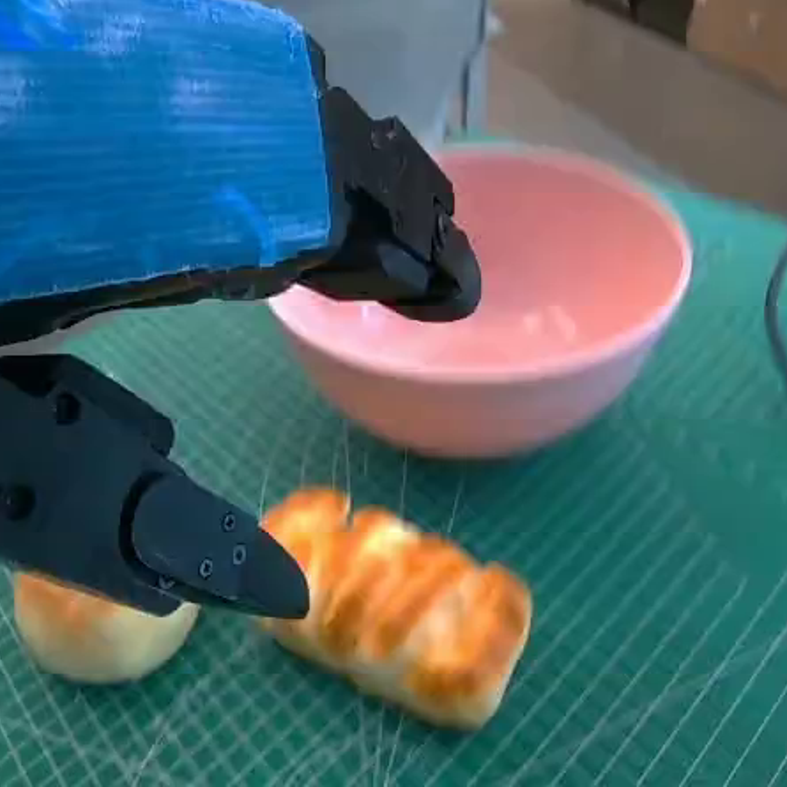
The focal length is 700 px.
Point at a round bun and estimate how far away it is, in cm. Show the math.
Pixel: (101, 630)
Edge pixels: (15, 620), (175, 650)
Apparent span = √((175 − 15)² + (650 − 620)²) = 163 px
True span ≈ 6.3 cm
Distance = focal length × true span / apparent span = 700 × 6.3 / 163 = 27.1 cm
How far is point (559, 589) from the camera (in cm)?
28.6
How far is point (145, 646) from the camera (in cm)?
26.9
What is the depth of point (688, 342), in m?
0.389
